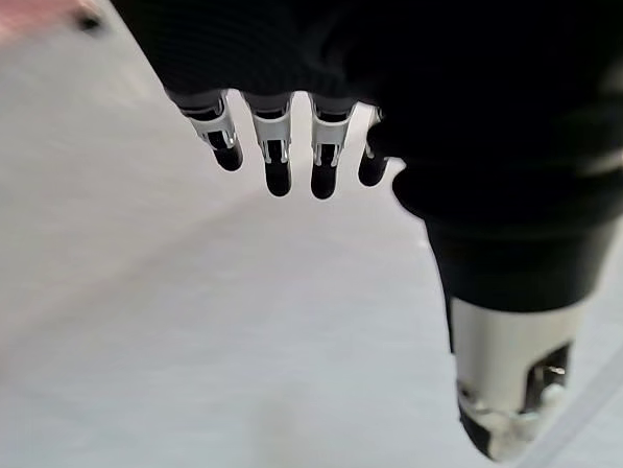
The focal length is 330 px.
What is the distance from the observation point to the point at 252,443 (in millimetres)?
601

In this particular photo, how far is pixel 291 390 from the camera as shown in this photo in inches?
26.20

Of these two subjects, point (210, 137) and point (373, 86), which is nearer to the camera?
point (373, 86)

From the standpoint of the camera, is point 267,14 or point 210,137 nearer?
point 267,14

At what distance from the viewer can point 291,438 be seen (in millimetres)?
598

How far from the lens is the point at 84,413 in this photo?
0.693 metres

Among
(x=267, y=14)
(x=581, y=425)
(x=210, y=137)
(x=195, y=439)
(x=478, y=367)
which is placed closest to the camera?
(x=267, y=14)

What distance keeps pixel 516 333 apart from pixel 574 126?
0.251 feet

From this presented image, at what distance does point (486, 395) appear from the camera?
0.442 ft

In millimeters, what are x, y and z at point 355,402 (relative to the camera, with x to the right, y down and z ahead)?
(88, 340, 631)

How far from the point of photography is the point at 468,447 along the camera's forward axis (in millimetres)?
546

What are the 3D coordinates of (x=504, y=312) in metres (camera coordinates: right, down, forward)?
(0.086, 0.035, 0.142)

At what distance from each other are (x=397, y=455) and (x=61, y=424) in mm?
706

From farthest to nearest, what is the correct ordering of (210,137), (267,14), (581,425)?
(581,425)
(210,137)
(267,14)

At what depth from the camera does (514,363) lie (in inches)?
4.85

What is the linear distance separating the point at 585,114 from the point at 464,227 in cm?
5.8

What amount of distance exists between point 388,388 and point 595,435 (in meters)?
0.340

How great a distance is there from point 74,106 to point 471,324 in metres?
0.952

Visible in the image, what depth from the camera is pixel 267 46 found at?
4.10 inches

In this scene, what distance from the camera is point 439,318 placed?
0.741 m

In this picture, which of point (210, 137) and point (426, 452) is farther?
point (426, 452)

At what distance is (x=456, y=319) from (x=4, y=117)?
981 mm

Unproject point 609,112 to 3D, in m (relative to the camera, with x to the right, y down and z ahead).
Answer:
(0.098, -0.040, 0.108)
